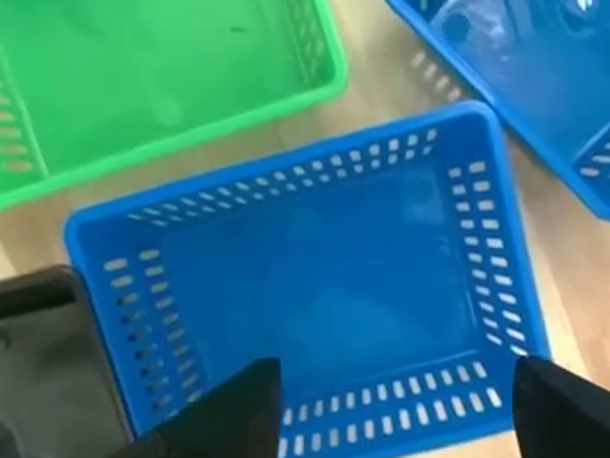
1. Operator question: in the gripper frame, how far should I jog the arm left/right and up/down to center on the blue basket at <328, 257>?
0.7 in left, then 1.0 in down
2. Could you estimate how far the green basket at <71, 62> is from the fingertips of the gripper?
8.8 in
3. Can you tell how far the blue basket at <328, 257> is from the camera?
10.2 in
